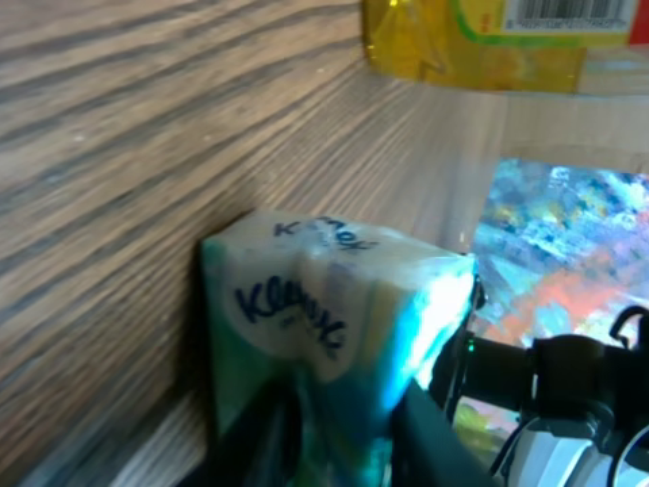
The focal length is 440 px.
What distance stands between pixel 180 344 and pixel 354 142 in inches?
3.77

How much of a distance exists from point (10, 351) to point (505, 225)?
41.95 inches

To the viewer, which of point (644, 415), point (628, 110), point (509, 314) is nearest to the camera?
point (644, 415)

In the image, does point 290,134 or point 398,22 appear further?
point 398,22

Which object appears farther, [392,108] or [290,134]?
[392,108]

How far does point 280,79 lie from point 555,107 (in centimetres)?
86.4

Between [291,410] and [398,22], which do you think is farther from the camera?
[398,22]

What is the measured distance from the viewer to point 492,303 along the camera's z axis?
114.6 cm

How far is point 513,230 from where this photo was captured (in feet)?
3.33

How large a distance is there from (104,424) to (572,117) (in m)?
0.93

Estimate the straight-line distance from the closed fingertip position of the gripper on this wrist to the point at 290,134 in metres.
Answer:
0.07

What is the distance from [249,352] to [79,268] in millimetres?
36

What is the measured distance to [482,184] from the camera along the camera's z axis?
628 mm

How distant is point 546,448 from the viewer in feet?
1.31

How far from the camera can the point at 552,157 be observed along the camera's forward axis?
2.863ft

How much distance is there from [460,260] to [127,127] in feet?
0.21

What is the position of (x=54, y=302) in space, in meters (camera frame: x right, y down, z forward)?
(-0.039, 0.008, 0.063)

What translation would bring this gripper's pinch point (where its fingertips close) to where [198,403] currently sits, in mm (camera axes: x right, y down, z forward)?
(-28, 2, 4)

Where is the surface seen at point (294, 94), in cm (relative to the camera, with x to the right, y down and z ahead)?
(-0.8, -3.8, 11.2)

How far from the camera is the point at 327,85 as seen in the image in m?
0.13

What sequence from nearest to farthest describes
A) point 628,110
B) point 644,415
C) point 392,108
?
point 392,108 → point 644,415 → point 628,110

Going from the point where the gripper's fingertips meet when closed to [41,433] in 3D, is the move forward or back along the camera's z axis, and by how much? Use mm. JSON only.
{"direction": "back", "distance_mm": 31}

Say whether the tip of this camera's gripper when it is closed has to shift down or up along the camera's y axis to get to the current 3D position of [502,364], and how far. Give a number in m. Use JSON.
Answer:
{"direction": "down", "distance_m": 0.078}

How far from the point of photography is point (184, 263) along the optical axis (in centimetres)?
8.7

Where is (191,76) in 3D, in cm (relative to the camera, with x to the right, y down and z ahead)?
(-2.4, -3.0, 7.9)

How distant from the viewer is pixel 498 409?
0.41 m

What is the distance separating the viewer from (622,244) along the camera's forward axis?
3.007 feet
